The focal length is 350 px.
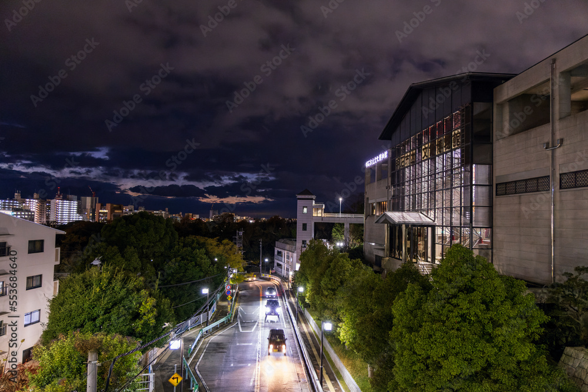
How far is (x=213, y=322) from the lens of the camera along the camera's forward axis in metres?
39.2

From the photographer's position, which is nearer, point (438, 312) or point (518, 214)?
point (438, 312)

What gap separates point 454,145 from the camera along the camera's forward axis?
28.6m

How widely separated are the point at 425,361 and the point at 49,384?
13578 millimetres

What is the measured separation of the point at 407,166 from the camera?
3766 cm

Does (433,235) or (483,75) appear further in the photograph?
(433,235)

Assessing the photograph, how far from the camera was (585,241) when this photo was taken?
17781mm

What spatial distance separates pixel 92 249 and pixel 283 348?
20201mm

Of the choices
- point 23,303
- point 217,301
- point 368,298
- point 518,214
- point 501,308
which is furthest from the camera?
point 217,301

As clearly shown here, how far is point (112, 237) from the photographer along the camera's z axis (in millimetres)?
37312

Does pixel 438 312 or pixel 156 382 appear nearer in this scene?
pixel 438 312

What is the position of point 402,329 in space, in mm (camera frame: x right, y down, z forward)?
(3773, 4643, 12234)

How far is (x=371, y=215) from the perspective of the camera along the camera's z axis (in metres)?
49.6

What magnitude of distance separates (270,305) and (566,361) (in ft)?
121

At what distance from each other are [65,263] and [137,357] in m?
44.0

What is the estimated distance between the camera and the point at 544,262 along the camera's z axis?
20562 millimetres

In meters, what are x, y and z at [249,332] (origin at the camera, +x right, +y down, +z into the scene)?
(-4.66, 14.12, 36.41)

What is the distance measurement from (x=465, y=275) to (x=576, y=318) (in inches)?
287

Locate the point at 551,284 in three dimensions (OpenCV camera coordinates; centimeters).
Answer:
(1219, 420, 1662)

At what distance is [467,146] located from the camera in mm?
26859

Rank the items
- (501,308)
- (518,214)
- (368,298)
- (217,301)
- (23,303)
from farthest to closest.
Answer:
1. (217,301)
2. (23,303)
3. (518,214)
4. (368,298)
5. (501,308)

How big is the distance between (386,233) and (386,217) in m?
7.51

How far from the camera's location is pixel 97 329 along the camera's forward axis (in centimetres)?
1911
